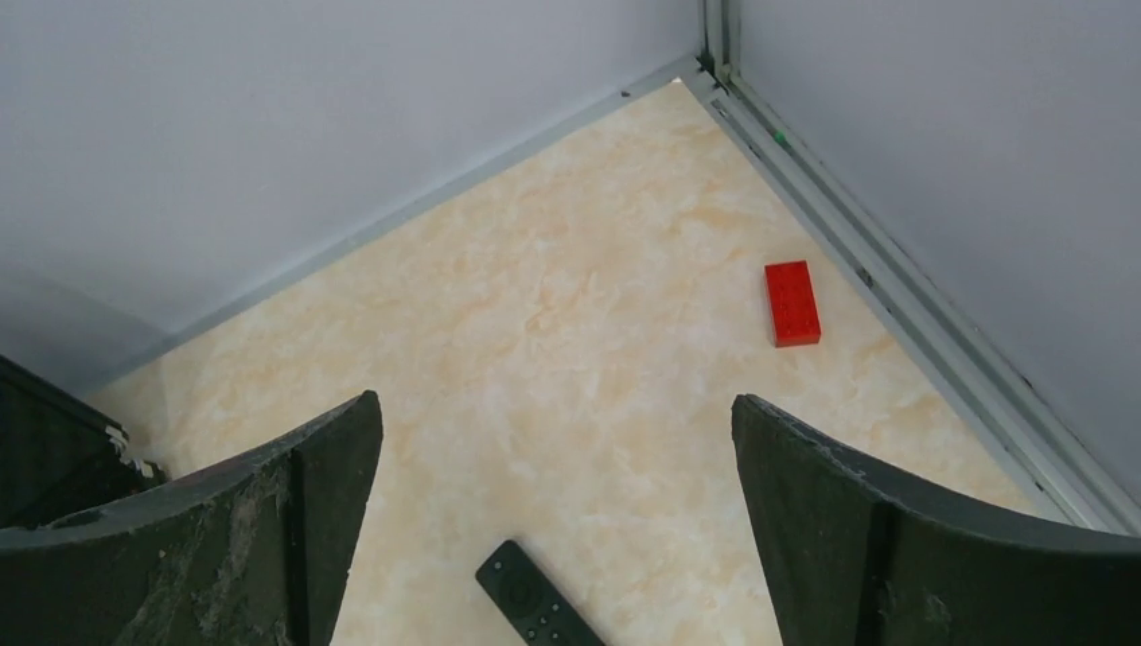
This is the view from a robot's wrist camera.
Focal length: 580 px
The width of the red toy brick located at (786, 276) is 0.03 m.
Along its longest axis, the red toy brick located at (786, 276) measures 0.07 m.
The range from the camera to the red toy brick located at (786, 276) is 0.45 m.
